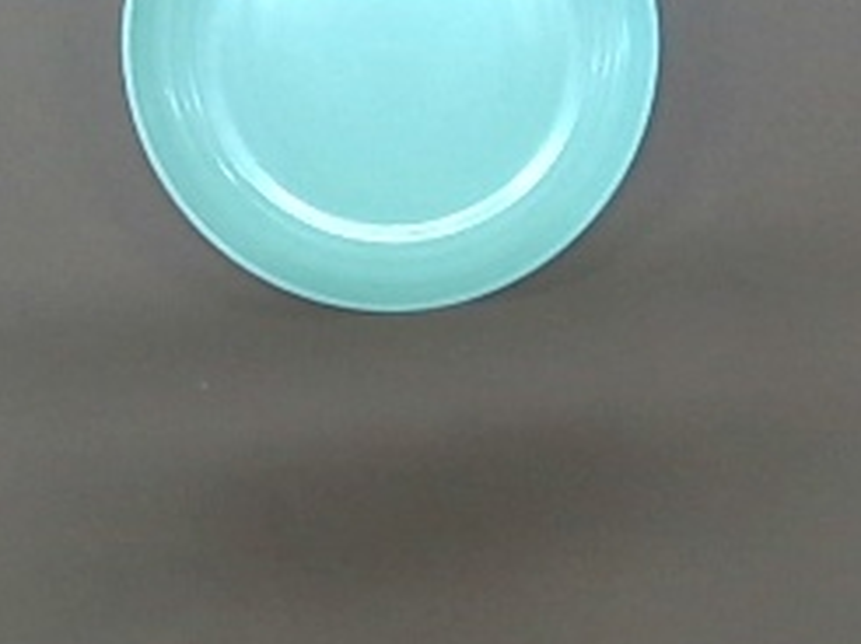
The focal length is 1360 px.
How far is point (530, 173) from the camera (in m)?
0.524
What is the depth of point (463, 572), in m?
0.553
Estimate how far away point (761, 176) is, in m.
0.534
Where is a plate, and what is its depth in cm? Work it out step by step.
Position in the image: (393, 29)
Edges: (124, 42), (656, 42)
Size in pixels = 656 − 124 = 532 px
Physical size ≈ 19.7 cm
Depth = focal length × physical size / size in pixels = 1360 × 19.7 / 532 = 50.4 cm
